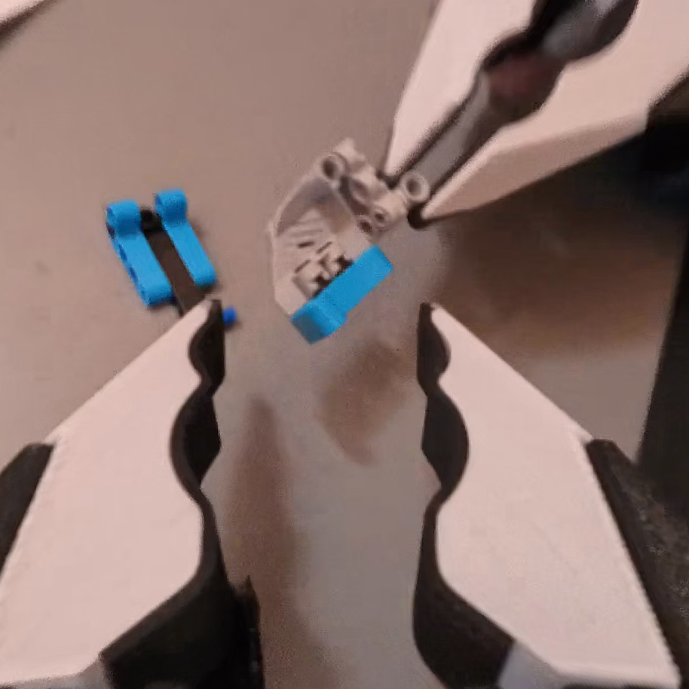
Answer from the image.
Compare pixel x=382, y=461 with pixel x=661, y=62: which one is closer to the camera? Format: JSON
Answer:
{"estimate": "pixel x=661, y=62"}
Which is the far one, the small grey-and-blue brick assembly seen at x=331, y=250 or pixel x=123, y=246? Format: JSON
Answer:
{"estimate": "pixel x=123, y=246"}
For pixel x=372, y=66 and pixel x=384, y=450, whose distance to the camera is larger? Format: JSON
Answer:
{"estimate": "pixel x=372, y=66"}
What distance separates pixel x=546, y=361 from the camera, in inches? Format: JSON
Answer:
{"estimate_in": 9.7}
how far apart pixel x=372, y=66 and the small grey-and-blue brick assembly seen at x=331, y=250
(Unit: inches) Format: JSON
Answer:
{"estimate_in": 6.9}
